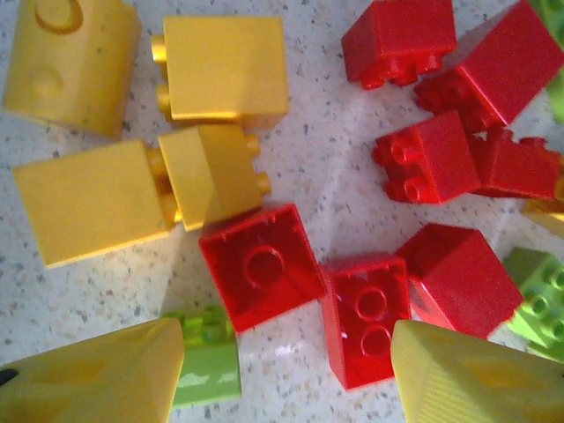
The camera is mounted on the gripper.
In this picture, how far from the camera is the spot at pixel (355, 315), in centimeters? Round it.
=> 13 centimeters.
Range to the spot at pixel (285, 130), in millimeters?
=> 147 millimeters.
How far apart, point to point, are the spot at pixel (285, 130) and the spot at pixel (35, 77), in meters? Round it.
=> 0.09 meters.
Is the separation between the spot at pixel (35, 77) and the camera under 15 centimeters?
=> Yes.
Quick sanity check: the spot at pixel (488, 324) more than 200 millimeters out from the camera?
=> No.
